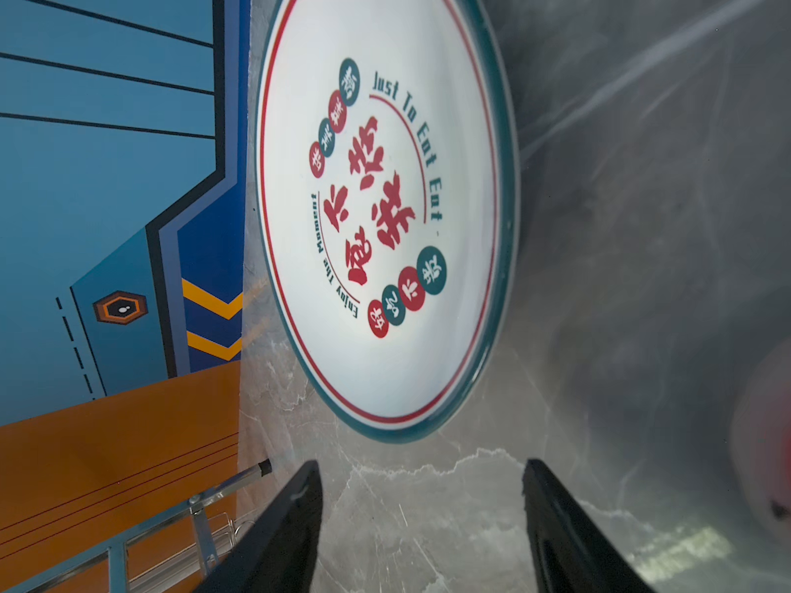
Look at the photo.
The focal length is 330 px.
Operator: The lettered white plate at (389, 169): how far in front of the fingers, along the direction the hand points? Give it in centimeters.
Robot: 9.1 cm
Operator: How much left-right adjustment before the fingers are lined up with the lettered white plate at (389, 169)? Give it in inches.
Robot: left 0.5 in
